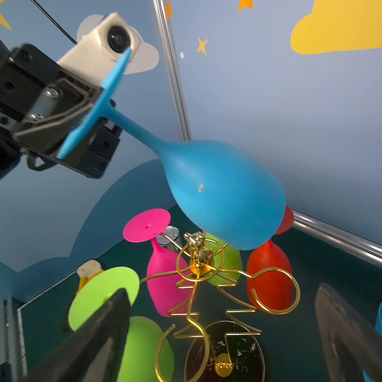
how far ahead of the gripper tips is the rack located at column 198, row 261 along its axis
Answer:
~5.7 in
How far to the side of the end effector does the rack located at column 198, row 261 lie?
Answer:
left: 1.0 in
